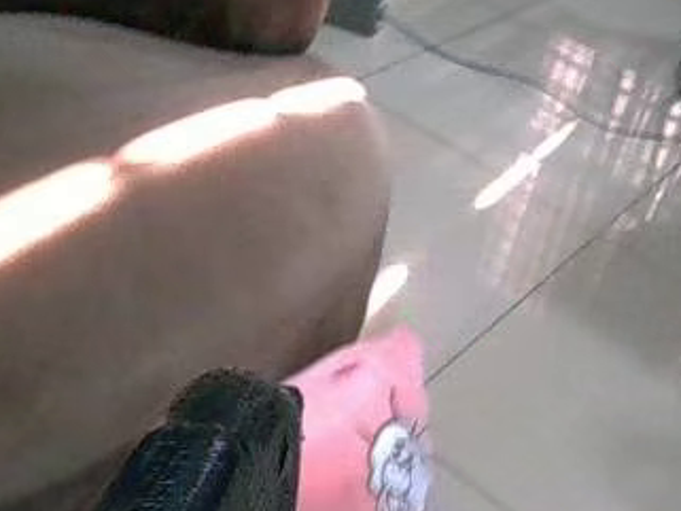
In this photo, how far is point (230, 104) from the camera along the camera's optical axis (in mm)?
808

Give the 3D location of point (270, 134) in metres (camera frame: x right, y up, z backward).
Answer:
(-0.058, 0.103, -0.782)

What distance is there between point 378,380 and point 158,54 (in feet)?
1.380

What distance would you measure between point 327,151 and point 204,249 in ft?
0.595

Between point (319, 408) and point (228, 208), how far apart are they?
17.6 cm

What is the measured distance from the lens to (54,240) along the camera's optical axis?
63.2 centimetres

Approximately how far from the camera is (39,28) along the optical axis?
91.3cm

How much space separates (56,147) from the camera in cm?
71.1

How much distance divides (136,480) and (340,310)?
0.680 metres

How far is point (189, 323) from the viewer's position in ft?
2.076

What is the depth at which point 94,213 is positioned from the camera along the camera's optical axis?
25.86 inches

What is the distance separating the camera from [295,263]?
0.700m

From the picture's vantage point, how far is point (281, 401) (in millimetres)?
91

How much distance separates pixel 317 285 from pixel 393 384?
104 mm

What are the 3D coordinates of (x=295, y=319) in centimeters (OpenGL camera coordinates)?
(-3.4, -5.1, -69.0)

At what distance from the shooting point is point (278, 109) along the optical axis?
32.31 inches

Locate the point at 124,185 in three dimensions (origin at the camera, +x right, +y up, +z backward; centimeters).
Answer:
(-15.8, 5.0, -68.4)
